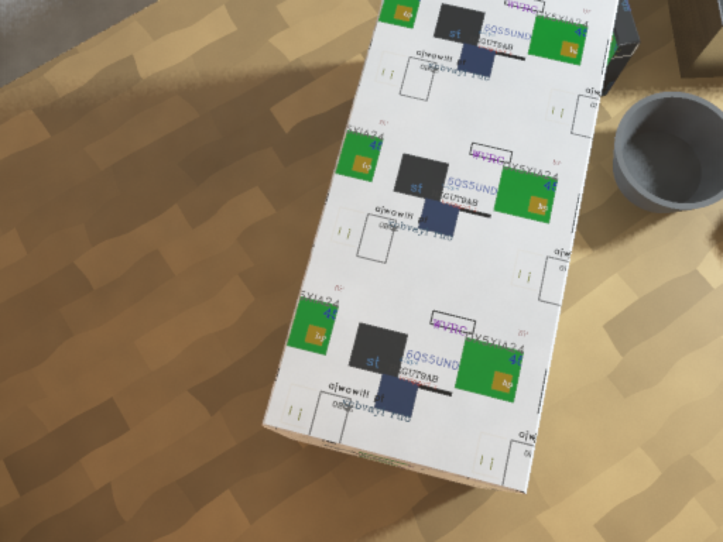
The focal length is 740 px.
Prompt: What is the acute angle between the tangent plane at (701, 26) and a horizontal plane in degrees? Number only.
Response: 90

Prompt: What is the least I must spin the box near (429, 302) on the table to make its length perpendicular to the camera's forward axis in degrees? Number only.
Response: 76

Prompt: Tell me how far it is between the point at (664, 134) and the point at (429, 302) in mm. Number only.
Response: 210

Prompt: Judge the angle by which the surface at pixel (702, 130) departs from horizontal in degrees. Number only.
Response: 74

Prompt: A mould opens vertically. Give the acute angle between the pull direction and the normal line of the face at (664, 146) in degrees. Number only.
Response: 0

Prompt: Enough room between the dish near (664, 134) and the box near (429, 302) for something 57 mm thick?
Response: No

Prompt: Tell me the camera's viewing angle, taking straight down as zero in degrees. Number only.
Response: 15

